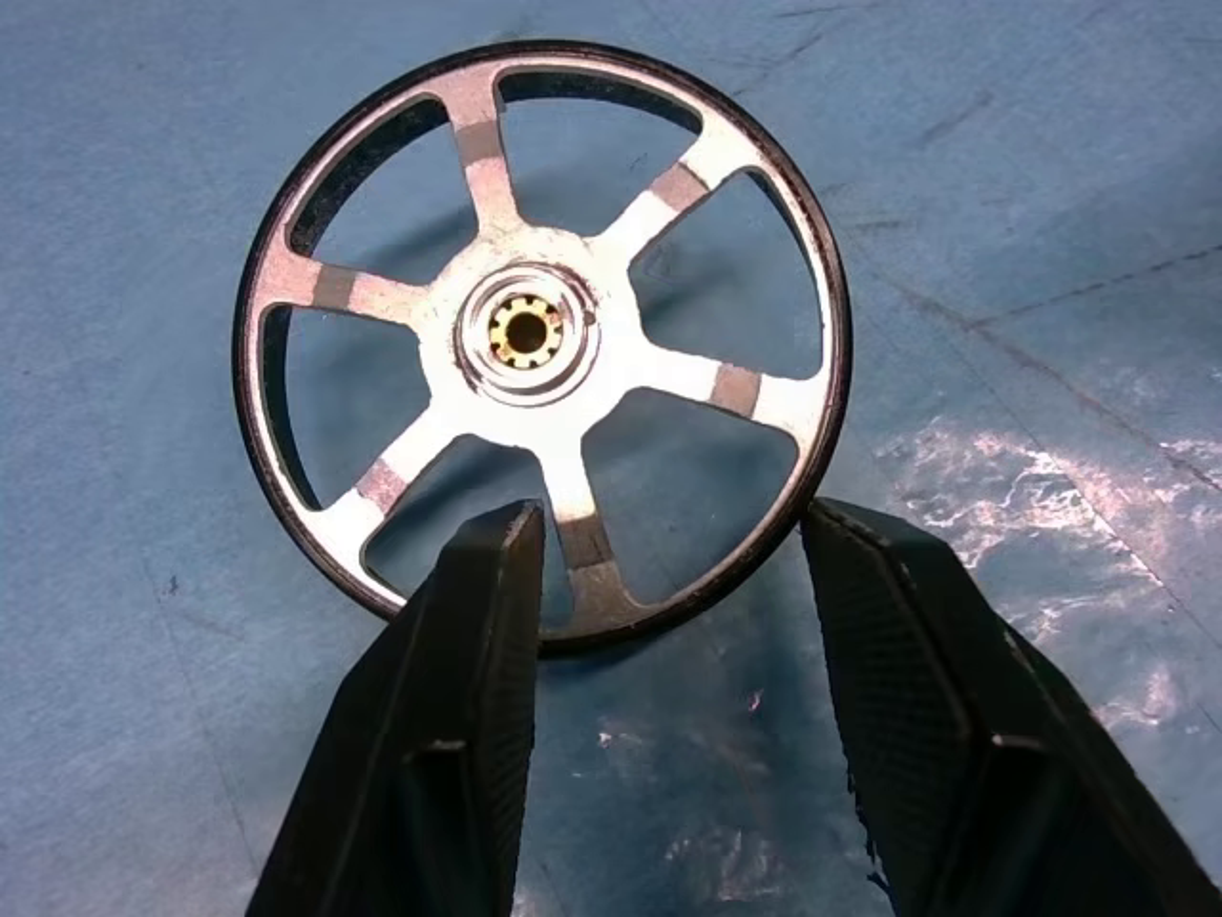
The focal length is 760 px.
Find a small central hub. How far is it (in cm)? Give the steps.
Position in the image: (524, 325)
Edges: (525, 295), (525, 369)
Apparent size = 369 - 295 = 74 px
Physical size ≈ 1.0 cm
Depth = focal length × physical size / apparent size = 760 × 1.0 / 74 = 10.3 cm
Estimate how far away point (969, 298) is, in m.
0.137
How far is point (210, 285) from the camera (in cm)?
15.0
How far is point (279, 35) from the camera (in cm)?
17.3
